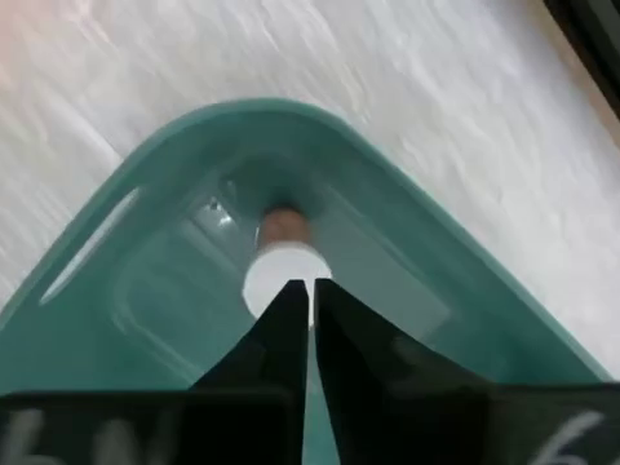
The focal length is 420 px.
What distance is pixel column 162, row 43 from the camera at?
155 millimeters
What distance is the bottle @ column 282, row 270 from the camera at?
118 millimeters
What distance is pixel column 116, row 277 from the camera at?
181 millimeters
What distance is pixel column 344, row 61 from the camera at?
162 millimeters
What distance is pixel column 423, row 168 from the camera at?
178 millimeters
What distance is pixel column 189, row 209 from the camera at?
175 millimeters
Do you think pixel column 52, row 442 or pixel column 283, row 167 is closer to the camera?
Pixel column 52, row 442
